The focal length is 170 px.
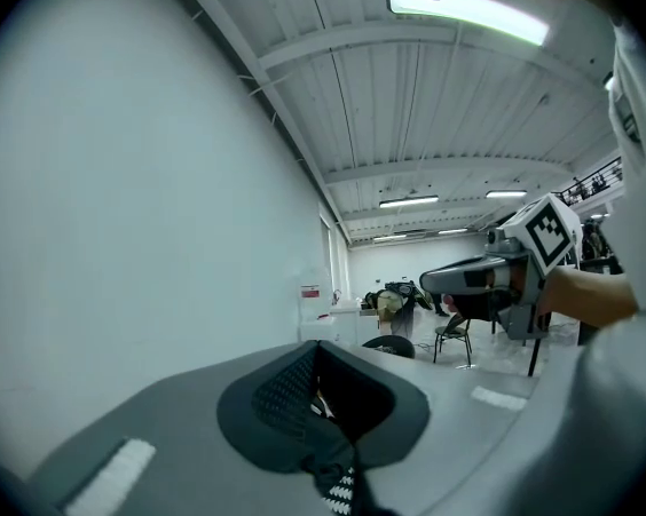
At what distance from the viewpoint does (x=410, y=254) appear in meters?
5.04

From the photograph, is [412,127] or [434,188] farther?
[434,188]

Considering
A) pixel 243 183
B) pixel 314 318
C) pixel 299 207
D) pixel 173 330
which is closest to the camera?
pixel 173 330

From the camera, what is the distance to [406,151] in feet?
7.25

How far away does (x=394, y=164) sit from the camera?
2.44 m

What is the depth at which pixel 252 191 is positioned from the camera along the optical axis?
43.32 inches

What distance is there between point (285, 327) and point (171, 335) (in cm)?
88.7

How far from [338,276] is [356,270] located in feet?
3.90

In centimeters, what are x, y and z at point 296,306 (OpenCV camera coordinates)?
(-24.4, 43.6, 151.7)

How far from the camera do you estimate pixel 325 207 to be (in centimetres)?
368.1

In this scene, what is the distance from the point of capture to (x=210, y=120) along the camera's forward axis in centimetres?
70.7

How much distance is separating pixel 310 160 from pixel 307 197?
1.661 ft

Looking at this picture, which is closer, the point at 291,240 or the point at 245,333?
the point at 245,333

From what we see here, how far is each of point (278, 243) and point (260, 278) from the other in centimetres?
40.1

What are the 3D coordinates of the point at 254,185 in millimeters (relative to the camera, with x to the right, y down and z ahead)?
(-485, -517, 1134)

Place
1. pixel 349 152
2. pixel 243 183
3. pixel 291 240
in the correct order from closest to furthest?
pixel 243 183
pixel 291 240
pixel 349 152

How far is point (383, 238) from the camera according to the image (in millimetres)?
5005

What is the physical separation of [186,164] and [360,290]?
5328mm

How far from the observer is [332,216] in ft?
14.18

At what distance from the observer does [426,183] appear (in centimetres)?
308.6

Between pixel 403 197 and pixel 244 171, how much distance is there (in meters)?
3.69

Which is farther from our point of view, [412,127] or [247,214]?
[412,127]

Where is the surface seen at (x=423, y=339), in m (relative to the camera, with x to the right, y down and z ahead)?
(1.851, 1.500, 2.752)
